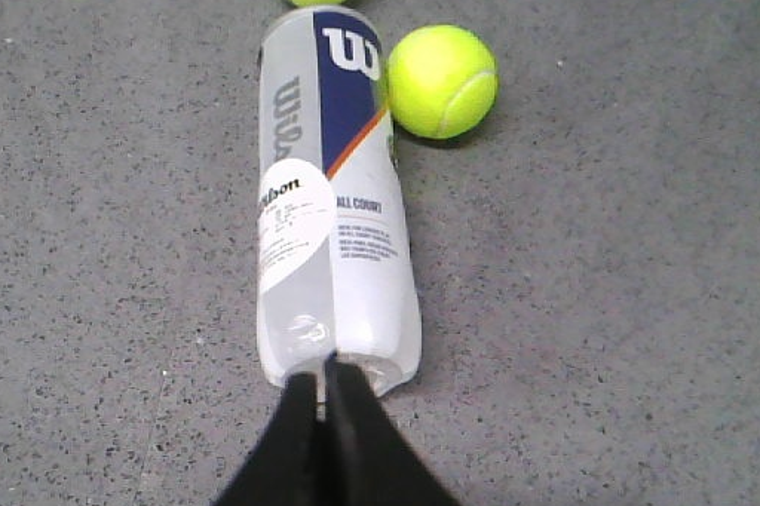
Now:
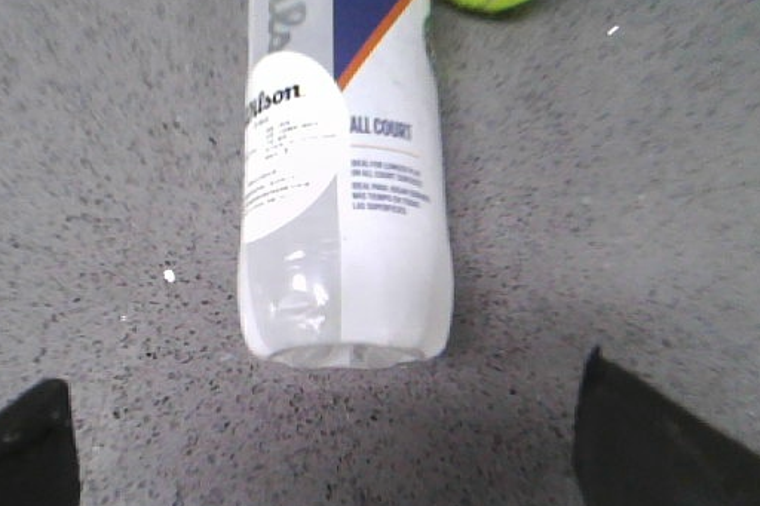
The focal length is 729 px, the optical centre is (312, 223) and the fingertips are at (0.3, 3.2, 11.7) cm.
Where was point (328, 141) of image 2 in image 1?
[321, 214]
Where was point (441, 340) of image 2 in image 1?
[414, 360]
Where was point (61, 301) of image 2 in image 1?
[115, 362]
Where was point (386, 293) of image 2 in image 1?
[368, 315]
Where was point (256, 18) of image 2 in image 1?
[265, 141]
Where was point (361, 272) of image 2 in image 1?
[349, 300]
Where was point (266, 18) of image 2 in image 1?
[272, 139]
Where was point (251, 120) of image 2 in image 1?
[263, 210]
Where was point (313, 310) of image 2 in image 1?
[315, 330]
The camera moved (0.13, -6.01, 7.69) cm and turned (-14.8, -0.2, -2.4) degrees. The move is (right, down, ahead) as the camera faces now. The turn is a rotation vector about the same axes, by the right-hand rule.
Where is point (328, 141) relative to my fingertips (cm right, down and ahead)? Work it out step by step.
In image 1: (321, 214)
Lens distortion: small
Corrected for the turn = (321, 214) rotated by (14.8, 0.2, 2.4) degrees = (328, 21)
Shift in y = 21 - 141 = -120 px
Pixels from centre = 21 - 223 = -202 px
Depth = (focal length * move down - pixels from centre * move ahead) / shift = (729 * (-6.01) - (-202) * 7.69) / (-120) = (-4381.29 - (-1553.38)) / (-120) = -2827.91 / (-120) = 23.6 cm
Right of the camera = (x - centre x) * depth / focal length = (328 - 312) * 23.6 / 729 = 0.5 cm
Down from the camera = (y - centre y) * depth / focal length = (141 - 223) * 23.6 / 729 = -2.7 cm
Offset = (right, down, depth) - fingertips = (0.5, -2.7, 23.6) - (0.3, 3.2, 11.7) = (0.2, -5.9, 11.9) cm
Between the fingers? no
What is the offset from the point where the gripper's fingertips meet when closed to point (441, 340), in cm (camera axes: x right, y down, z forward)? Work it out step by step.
In image 1: (414, 360)
Lens distortion: small
Corrected for the turn = (414, 360) rotated by (14.8, 0.2, 2.4) degrees = (413, 174)
Shift in y = 174 - 340 = -166 px
Pixels from centre = 174 - 223 = -49 px
Depth = (focal length * move down - pixels from centre * move ahead) / shift = (729 * (-6.01) - (-49) * 7.69) / (-166) = (-4381.29 - (-376.81)) / (-166) = -4004.48 / (-166) = 24.1 cm
Right of the camera = (x - centre x) * depth / focal length = (441 - 312) * 24.1 / 729 = 4.3 cm
Down from the camera = (y - centre y) * depth / focal length = (340 - 223) * 24.1 / 729 = 3.9 cm
Offset = (right, down, depth) - fingertips = (4.3, 3.9, 24.1) - (0.3, 3.2, 11.7) = (4.0, 0.7, 12.4) cm
Between the fingers? no
